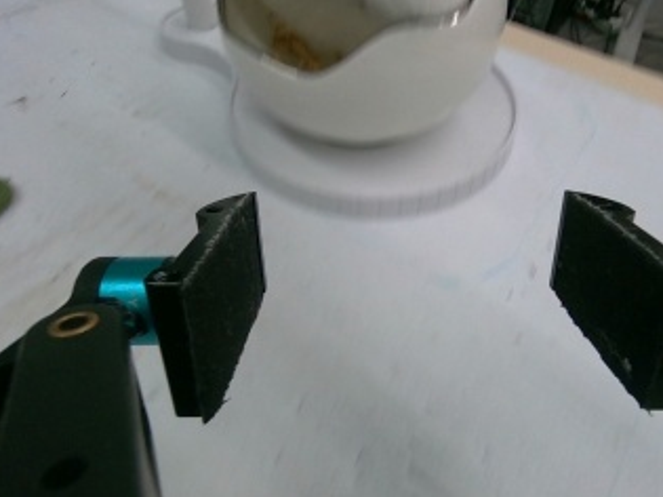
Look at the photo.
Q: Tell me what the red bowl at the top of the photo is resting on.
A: The bowl is white, not red, and it rests on a round white base.
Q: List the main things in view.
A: In view are two black gripper fingers, a white bowl-like container with something brownish inside, a round white base, a scuffed white tabletop, a bit of something green at the left edge, and some blurry clutter in the background.
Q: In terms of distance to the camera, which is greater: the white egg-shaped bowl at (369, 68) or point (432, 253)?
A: Point (432, 253)
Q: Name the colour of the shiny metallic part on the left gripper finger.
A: It is a teal blue.
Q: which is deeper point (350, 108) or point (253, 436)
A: Point (350, 108)
